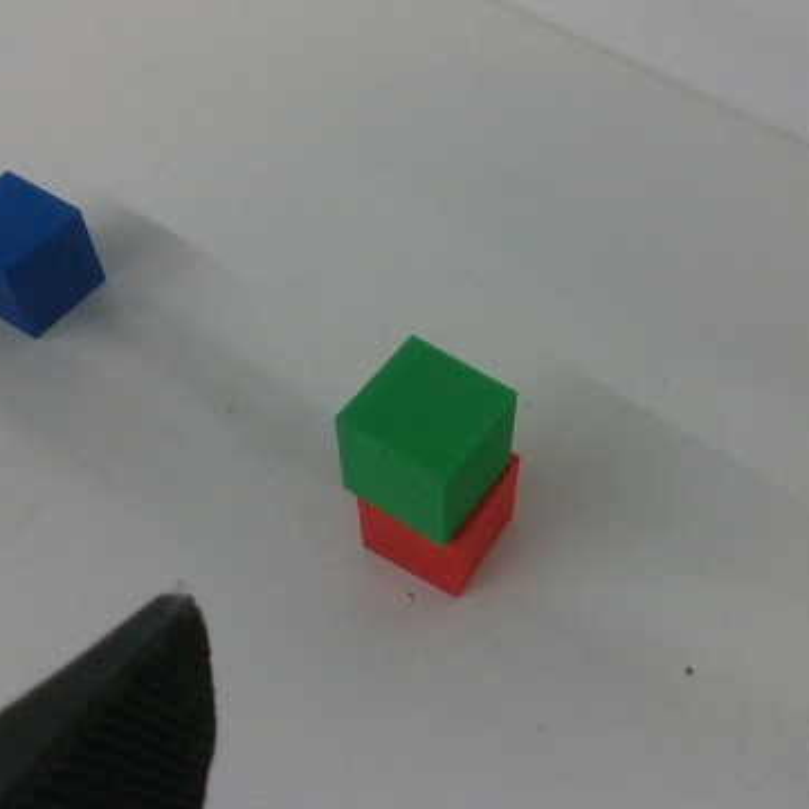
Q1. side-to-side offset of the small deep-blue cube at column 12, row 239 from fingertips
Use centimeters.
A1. 22.2 centimeters to the left

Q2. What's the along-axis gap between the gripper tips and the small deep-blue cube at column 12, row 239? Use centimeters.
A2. 37.7 centimeters

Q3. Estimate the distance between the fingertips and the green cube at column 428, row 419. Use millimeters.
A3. 260 millimeters

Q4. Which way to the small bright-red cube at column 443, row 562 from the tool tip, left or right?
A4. left

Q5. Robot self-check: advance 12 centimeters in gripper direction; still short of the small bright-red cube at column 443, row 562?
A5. yes

